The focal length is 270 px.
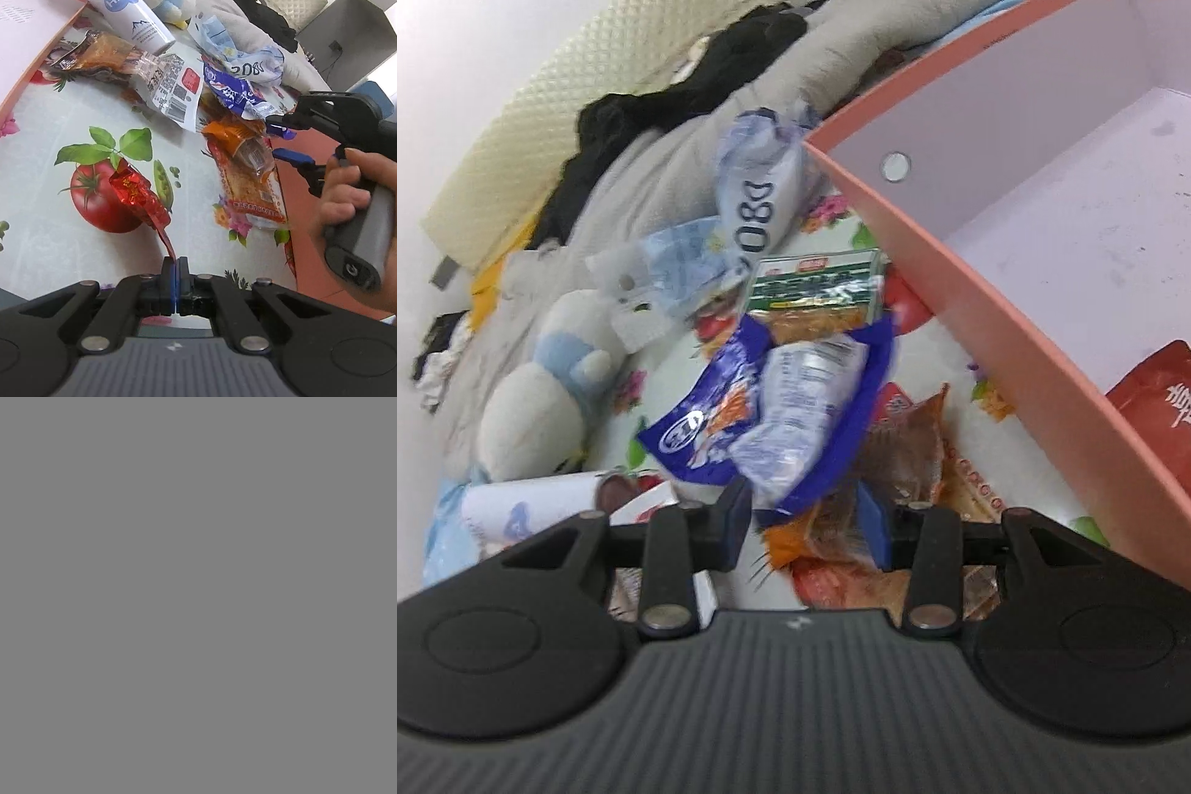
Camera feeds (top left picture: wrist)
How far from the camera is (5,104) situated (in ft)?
0.487

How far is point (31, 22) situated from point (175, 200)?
0.304 m

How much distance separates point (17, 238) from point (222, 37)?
0.591m

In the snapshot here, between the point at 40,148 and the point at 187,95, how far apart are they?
0.630 feet

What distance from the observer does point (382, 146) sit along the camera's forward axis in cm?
20.2

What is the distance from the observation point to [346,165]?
202 millimetres

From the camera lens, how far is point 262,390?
4.4cm

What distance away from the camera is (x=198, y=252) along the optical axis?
239mm

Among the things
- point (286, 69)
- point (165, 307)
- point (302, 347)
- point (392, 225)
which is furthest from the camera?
point (286, 69)

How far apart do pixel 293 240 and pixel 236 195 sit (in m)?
0.108

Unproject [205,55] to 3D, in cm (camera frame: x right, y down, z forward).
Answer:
(1.9, -29.6, 50.5)

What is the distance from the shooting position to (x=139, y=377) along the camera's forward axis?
47 millimetres

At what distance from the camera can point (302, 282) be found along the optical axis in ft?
1.000

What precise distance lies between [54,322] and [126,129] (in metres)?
0.230

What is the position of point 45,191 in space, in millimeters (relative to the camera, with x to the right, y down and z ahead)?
(-111, -5, 174)

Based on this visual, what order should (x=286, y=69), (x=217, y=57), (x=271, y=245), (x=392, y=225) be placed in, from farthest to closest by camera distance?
(x=286, y=69) > (x=217, y=57) > (x=271, y=245) > (x=392, y=225)

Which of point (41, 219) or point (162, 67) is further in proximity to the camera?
point (162, 67)

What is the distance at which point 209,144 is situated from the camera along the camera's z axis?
0.345 metres

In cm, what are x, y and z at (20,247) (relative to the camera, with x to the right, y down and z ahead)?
(-11.2, 3.2, 14.3)

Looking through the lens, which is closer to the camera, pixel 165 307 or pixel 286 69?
pixel 165 307

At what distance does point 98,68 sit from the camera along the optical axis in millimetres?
254

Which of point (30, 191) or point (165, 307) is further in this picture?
point (30, 191)

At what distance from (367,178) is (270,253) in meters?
0.151
